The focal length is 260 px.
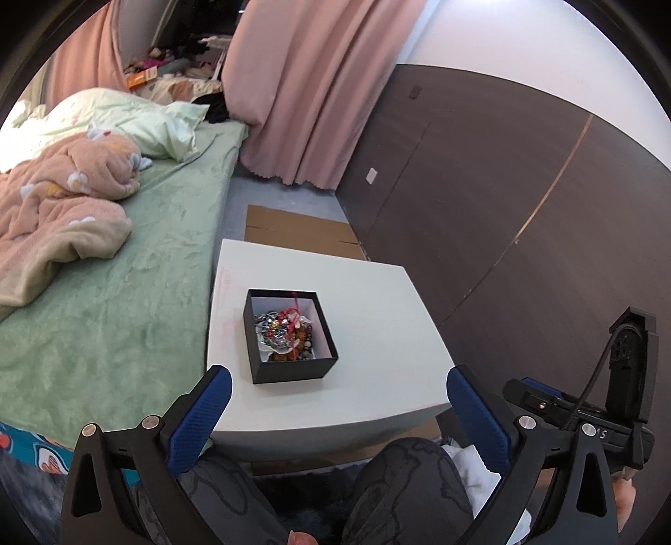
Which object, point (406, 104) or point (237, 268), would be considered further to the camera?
point (406, 104)

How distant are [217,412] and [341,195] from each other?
6.268ft

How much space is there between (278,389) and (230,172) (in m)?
0.76

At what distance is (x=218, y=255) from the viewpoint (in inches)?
17.69

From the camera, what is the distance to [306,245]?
52.51 inches

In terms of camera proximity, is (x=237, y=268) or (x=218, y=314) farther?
(x=237, y=268)

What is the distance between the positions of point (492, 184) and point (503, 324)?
0.48 meters

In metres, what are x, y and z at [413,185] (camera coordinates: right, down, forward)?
(0.360, -0.508, 1.128)

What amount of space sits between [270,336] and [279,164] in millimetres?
1609

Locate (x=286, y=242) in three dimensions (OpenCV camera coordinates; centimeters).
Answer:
(-26.7, -25.4, 129.3)

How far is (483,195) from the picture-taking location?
77.4cm

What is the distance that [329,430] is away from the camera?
316mm

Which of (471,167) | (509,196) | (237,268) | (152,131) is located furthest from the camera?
(471,167)

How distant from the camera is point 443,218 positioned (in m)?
0.95

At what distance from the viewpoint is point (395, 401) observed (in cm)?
36.1

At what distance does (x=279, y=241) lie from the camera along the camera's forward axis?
1.27 metres

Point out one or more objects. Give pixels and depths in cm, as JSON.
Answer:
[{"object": "bed", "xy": [125, 293], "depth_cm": 29.3}, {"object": "white table", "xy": [377, 335], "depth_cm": 45.1}]

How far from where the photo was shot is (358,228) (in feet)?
5.15
